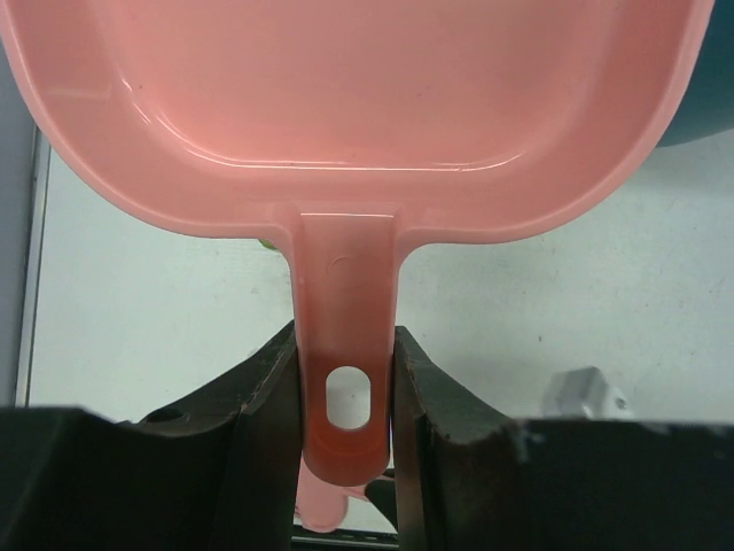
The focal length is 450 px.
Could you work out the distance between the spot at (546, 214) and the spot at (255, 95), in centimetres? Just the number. 8.0
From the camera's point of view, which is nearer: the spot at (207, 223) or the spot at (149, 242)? spot at (207, 223)
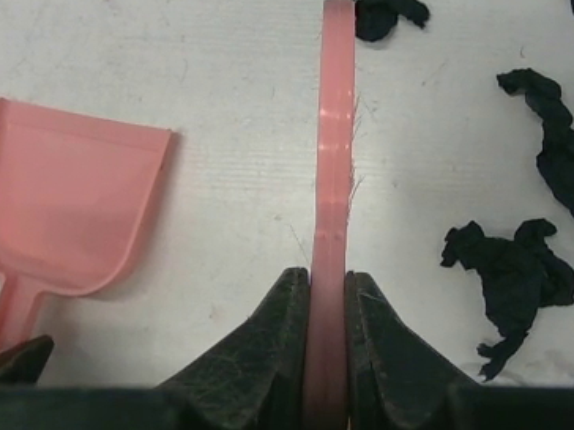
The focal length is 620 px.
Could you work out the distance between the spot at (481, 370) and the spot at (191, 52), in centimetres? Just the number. 29.0
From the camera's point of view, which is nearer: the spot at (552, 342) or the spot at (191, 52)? spot at (552, 342)
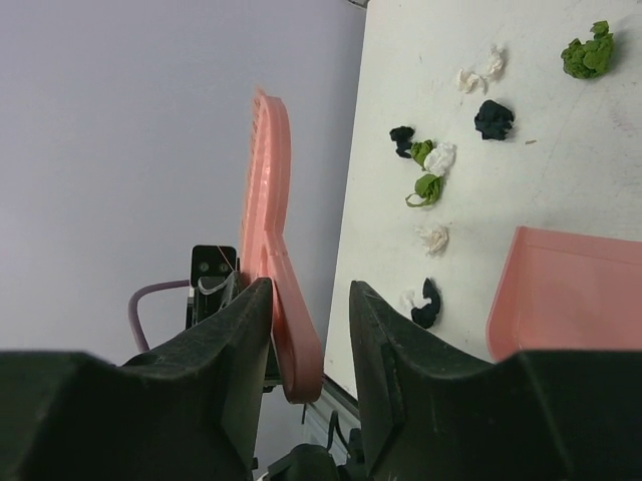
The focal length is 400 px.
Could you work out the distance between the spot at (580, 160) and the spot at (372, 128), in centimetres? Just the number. 38.3
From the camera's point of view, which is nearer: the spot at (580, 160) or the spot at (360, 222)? spot at (580, 160)
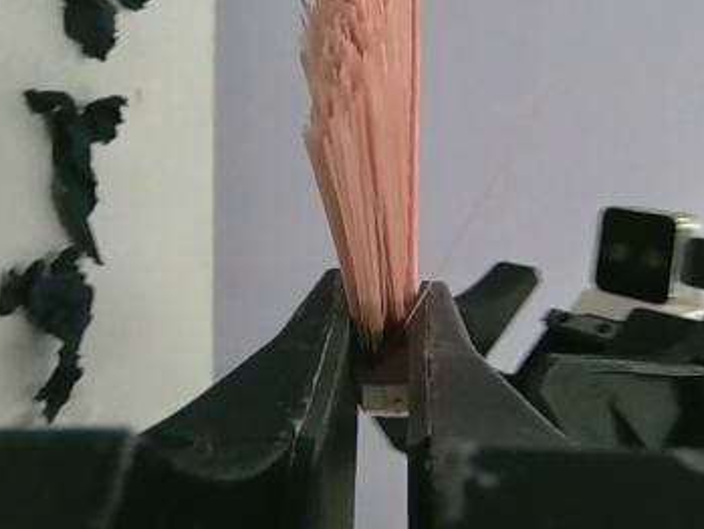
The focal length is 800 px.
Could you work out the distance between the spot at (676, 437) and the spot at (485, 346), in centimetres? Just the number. 8.6
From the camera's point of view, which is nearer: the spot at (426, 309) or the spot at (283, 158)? spot at (426, 309)
